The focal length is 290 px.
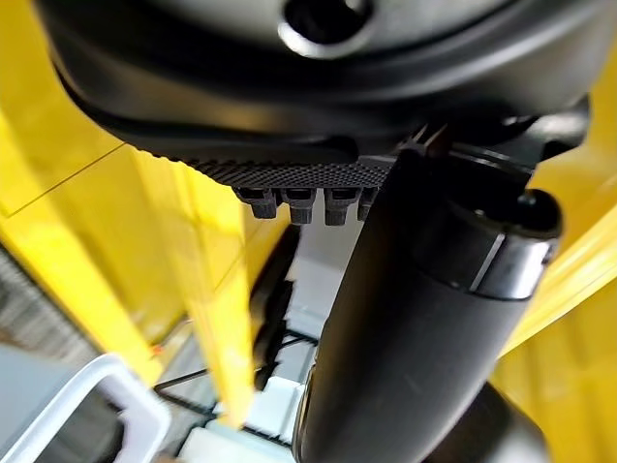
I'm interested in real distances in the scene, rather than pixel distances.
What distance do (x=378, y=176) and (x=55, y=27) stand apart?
0.251 ft

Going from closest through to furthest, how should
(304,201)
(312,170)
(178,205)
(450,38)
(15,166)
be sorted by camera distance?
1. (450,38)
2. (312,170)
3. (304,201)
4. (178,205)
5. (15,166)

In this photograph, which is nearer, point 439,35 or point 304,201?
point 439,35

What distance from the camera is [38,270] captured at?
0.630 meters

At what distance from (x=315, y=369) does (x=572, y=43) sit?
0.085 metres

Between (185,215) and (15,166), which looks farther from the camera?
(15,166)

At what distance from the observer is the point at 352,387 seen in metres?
0.065

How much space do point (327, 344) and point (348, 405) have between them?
1.4 centimetres

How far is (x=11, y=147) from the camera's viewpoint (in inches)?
20.31

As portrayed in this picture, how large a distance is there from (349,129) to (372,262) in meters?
0.026

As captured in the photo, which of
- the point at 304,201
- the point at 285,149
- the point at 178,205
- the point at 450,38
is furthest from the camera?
the point at 178,205

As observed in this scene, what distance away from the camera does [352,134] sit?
0.054 m

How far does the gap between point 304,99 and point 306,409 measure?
8.7 cm

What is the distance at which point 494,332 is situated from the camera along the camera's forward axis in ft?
0.170

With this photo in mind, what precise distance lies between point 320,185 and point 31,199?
2.323 ft

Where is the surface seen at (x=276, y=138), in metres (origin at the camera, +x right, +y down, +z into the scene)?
(-0.006, -0.018, 0.057)

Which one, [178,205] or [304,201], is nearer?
[304,201]

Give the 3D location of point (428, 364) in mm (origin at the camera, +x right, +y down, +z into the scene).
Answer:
(24, 27, 56)

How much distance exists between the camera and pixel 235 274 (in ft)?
1.716

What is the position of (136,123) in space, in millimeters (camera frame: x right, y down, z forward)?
(-33, -21, 59)

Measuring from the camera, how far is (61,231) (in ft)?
2.138

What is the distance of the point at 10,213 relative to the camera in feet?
1.791

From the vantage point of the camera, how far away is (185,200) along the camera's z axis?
304mm
